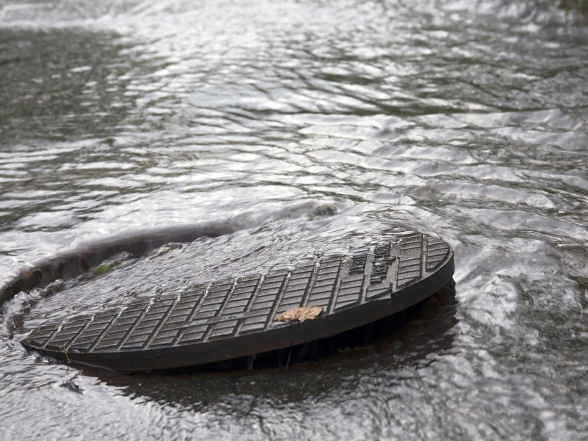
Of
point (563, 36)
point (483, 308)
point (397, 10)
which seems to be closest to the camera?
point (483, 308)

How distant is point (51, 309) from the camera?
3558mm

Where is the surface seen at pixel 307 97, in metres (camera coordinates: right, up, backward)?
(0.13, 1.18, -6.93)

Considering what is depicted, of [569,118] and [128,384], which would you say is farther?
[569,118]

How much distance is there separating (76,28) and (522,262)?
977cm

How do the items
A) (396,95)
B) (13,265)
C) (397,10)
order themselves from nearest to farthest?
1. (13,265)
2. (396,95)
3. (397,10)

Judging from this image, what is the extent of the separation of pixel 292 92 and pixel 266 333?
4628mm

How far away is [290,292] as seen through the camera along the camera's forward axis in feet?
10.3

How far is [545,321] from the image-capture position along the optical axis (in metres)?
3.02

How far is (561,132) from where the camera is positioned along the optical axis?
214 inches

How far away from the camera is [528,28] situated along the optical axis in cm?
893

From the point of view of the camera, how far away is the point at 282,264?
138 inches

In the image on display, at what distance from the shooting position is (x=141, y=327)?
3.08m

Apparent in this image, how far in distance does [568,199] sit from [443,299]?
147 centimetres

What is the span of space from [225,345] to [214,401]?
22cm

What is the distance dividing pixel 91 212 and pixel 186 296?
1.56 metres

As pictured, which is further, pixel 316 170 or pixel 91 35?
pixel 91 35

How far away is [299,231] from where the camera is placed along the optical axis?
13.3 feet

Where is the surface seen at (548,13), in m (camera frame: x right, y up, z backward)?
(3.34, 2.72, -9.45)

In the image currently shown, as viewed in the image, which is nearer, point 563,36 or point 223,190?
point 223,190

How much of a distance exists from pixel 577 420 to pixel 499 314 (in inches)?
27.2

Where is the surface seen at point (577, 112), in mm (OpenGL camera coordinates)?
(2305, 877, -5860)

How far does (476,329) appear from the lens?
9.88 feet
